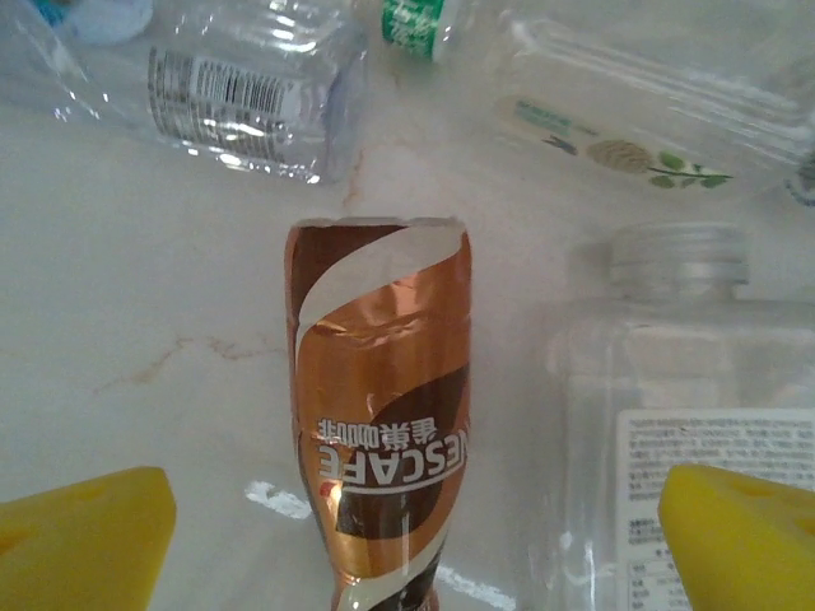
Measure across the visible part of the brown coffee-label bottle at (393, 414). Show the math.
True size ≈ 5.2 cm
Endpoints: (292, 414), (467, 414)
Apparent size = 467 − 292 = 175 px
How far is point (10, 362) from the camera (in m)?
0.196
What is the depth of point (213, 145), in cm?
16.7
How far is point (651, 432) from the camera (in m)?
0.145
